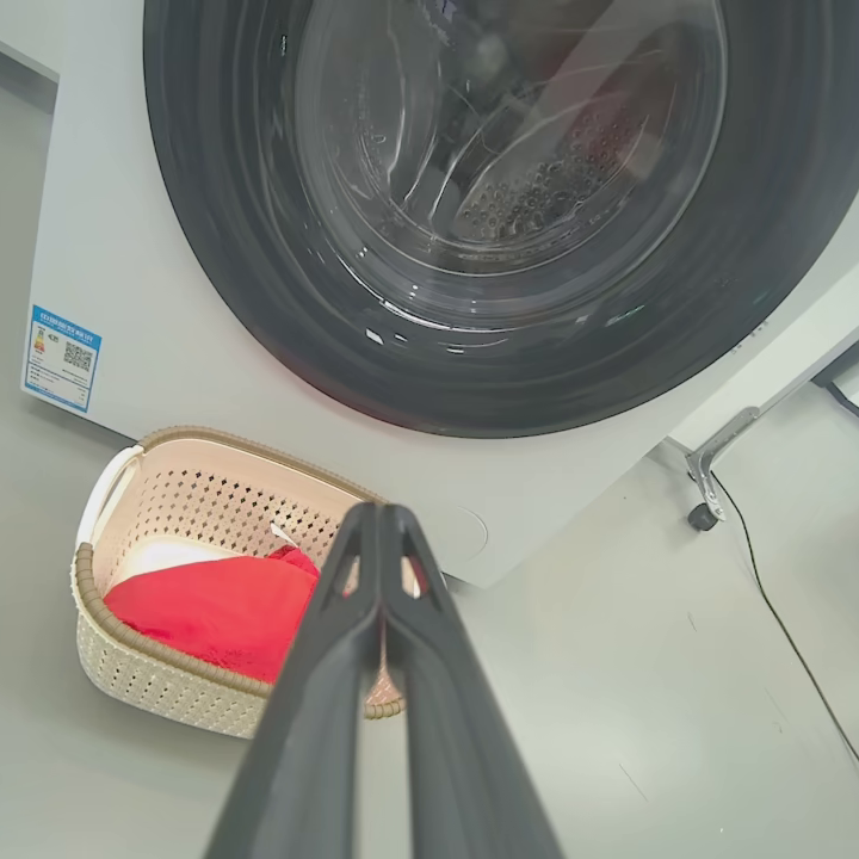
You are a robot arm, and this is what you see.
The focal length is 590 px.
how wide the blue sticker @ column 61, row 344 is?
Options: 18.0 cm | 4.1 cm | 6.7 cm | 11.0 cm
6.7 cm
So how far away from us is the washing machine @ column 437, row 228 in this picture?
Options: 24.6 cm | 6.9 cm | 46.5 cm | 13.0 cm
46.5 cm
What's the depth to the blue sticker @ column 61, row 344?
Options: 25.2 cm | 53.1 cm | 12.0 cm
53.1 cm
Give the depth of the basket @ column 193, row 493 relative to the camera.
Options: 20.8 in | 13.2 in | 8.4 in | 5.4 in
20.8 in
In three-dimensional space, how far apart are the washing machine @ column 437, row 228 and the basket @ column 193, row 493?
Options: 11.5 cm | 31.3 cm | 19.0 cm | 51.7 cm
31.3 cm
